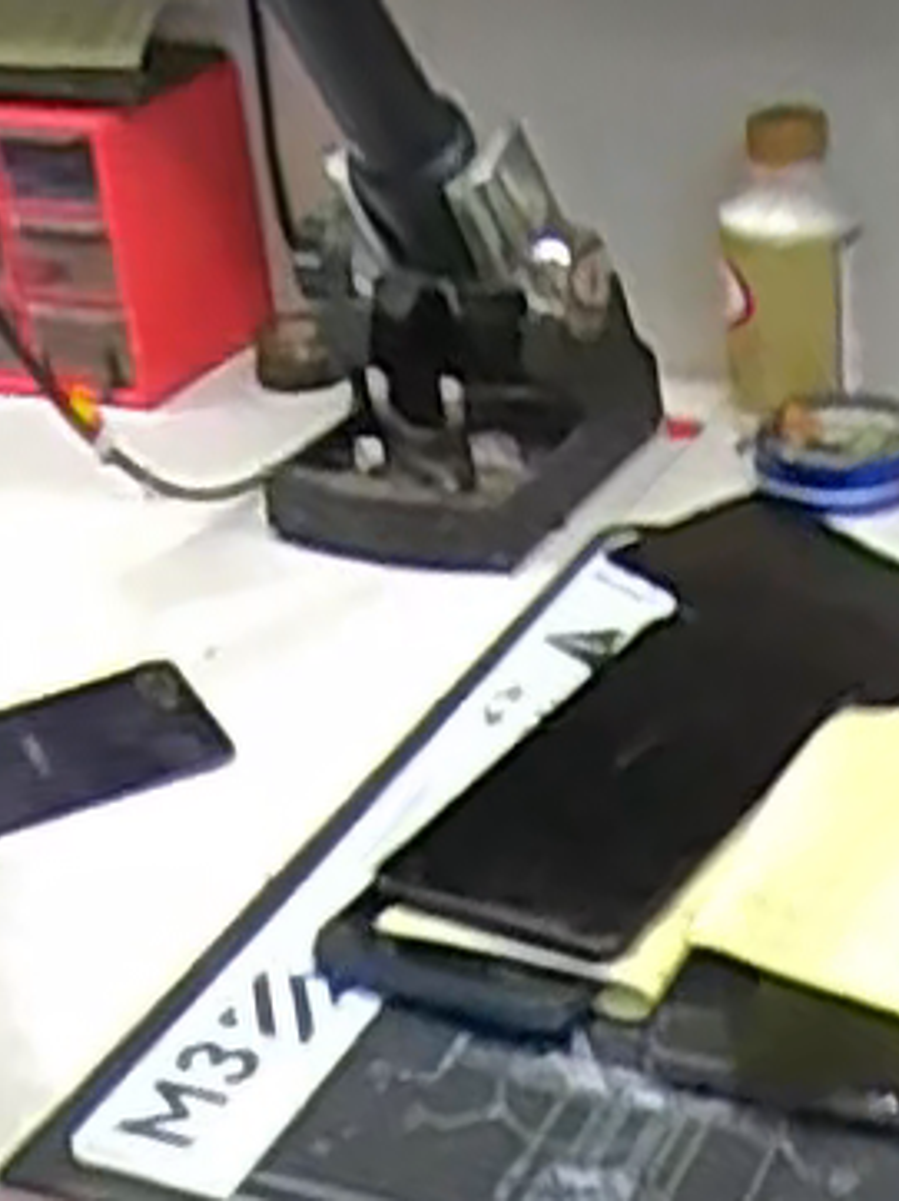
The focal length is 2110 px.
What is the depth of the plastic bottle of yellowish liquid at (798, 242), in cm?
79.6
